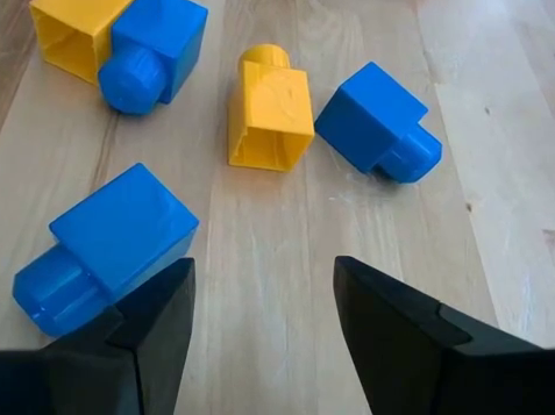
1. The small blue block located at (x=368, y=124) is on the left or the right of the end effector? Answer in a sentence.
With respect to the fingers, the small blue block located at (x=368, y=124) is located on the right.
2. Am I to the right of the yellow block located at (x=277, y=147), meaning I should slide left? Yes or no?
no
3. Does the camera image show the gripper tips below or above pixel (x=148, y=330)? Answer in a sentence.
The gripper tips appear above pixel (x=148, y=330) in the camera image.
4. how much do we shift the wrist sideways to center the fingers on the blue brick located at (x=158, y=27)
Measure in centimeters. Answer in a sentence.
Relative to the jaws, the side-to-side position of the blue brick located at (x=158, y=27) is 4.1 centimeters to the left.
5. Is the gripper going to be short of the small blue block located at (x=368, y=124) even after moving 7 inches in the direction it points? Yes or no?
no
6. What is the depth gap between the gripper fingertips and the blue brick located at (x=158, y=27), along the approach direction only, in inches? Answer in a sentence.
Looking down the gripper's axis, the fingertips are behind the blue brick located at (x=158, y=27) by 3.4 inches.
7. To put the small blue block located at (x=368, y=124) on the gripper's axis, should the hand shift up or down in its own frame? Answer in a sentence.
For pointing at the small blue block located at (x=368, y=124), the required vertical shift in the gripper's own frame is up.
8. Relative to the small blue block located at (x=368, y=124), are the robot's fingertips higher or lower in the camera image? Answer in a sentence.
The robot's fingertips are lower in the camera image.
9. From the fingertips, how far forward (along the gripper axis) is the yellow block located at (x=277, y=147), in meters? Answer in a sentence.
The forward offset of the yellow block located at (x=277, y=147) from the gripper's fingertips along the approach axis is 0.083 meters.
